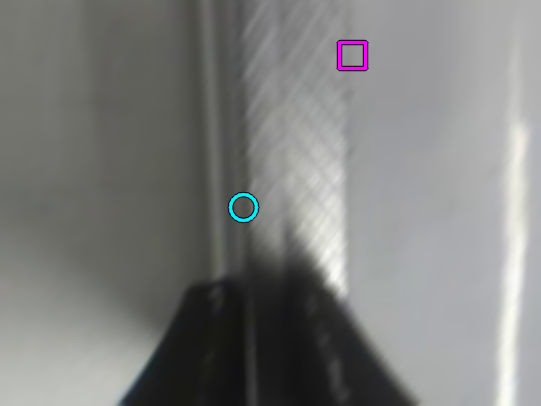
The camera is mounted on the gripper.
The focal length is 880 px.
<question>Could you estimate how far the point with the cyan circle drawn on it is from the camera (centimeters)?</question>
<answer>Looks like 12.3 cm.</answer>
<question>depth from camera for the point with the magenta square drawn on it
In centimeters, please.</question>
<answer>About 12.5 cm from the camera.</answer>
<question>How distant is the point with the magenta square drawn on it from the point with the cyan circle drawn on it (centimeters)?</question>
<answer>Just about 2.7 cm.</answer>
